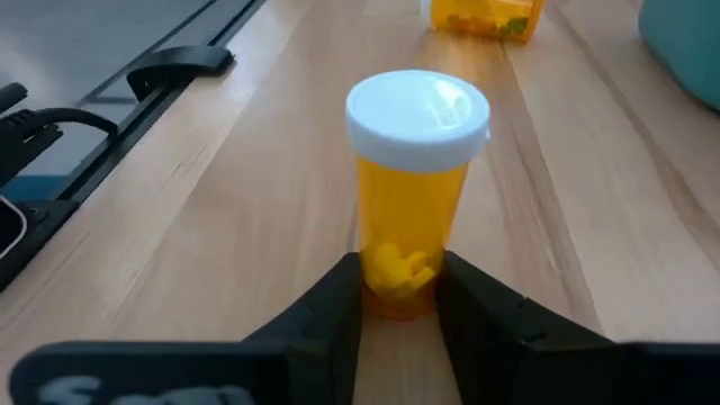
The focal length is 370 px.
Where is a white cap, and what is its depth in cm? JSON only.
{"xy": [416, 110], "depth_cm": 6.4}
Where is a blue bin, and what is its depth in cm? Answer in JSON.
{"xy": [678, 21], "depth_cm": 16.7}
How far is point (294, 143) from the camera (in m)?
0.164
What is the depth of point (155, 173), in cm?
15.6
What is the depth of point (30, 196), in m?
0.147
